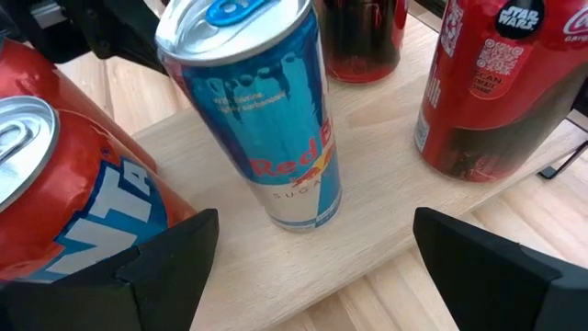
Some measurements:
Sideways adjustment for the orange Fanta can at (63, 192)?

Left: 8.2 centimetres

